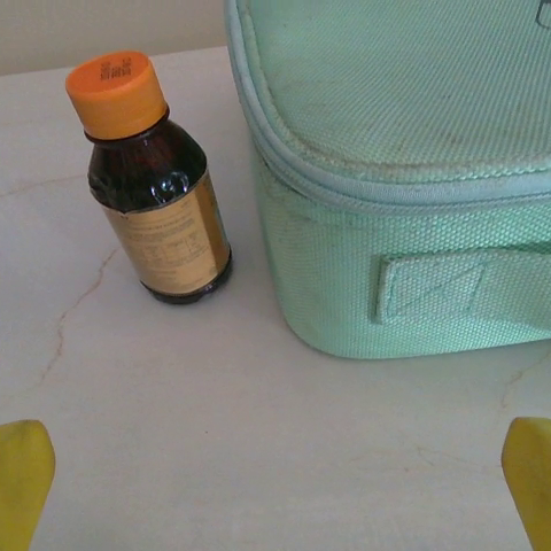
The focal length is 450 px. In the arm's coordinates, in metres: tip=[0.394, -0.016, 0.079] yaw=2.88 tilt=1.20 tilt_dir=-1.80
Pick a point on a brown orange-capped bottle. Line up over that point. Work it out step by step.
Brown orange-capped bottle: at (154, 184)
Spot straight below the gripper: (295, 525)
Offset right in the picture ≈ -0.041 m
Offset up in the picture ≈ 0.094 m
Picture right, in the arm's axes = (cos(yaw), sin(yaw)) = (cos(2.88), sin(2.88)) = (-0.966, 0.259)
Picture up, in the arm's axes = (-sin(yaw), cos(yaw)) = (-0.259, -0.966)
Move = offset right · picture right + offset up · picture up = -0.041 · (-0.966, 0.259) + 0.094 · (-0.259, -0.966) = (0.015, -0.101) m
Goal = tip + move = (0.394, -0.016) + (0.015, -0.101) = (0.409, -0.117) m
Distance to move = √(0.015² + (-0.101)²) = 0.102 m
Lined up already (within 0.02 m)? 0.102 ≥ 0.02, so no
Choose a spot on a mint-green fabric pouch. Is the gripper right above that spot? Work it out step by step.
Mint-green fabric pouch: at (440, 172)
Spot straight below the gripper: (295, 525)
Offset right in the picture ≈ 0.046 m
Offset up in the picture ≈ 0.058 m
Picture right, in the arm's axes = (cos(yaw), sin(yaw)) = (cos(2.88), sin(2.88)) = (-0.966, 0.259)
Picture up, in the arm's axes = (-sin(yaw), cos(yaw)) = (-0.259, -0.966)
Move = offset right · picture right + offset up · picture up = 0.046 · (-0.966, 0.259) + 0.058 · (-0.259, -0.966) = (-0.059, -0.044) m
Goal = tip + move = (0.394, -0.016) + (-0.059, -0.044) = (0.335, -0.060) m
Distance to move = √((-0.059)² + (-0.044)²) = 0.074 m
Lined up (within 0.02 m)? 0.074 ≥ 0.02, so no
